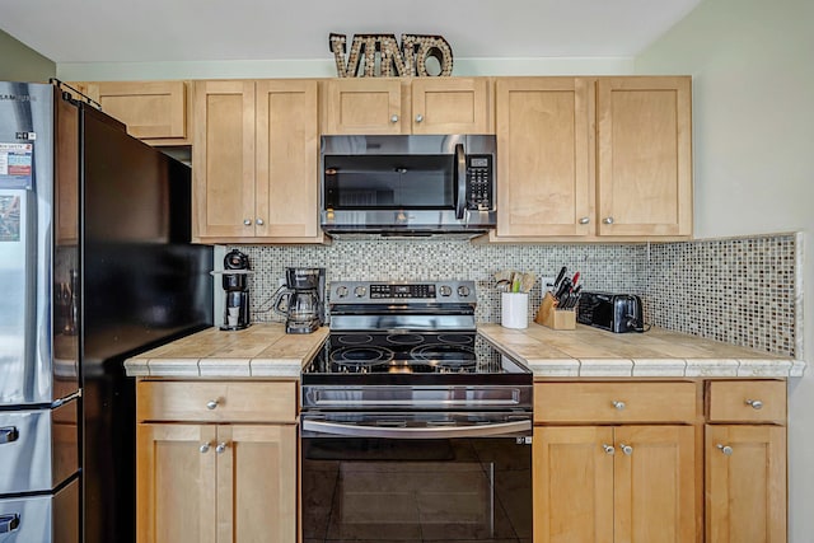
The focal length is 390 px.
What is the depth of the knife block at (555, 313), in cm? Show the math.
Edges: (538, 308), (576, 324)
Real span: about 20.4 cm
Apparent span = sqrt((576 - 538)^2 + (324 - 308)^2) = 41 px
Distance = focal length * real span / apparent span = 390 * 20.4 / 41 = 194.0 cm
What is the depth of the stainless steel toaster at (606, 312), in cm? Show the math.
Edges: (577, 310), (644, 315)
Real span: about 31.6 cm
Apparent span = sqrt((644 - 577)^2 + (315 - 310)^2) = 67 px
Distance = focal length * real span / apparent span = 390 * 31.6 / 67 = 183.9 cm
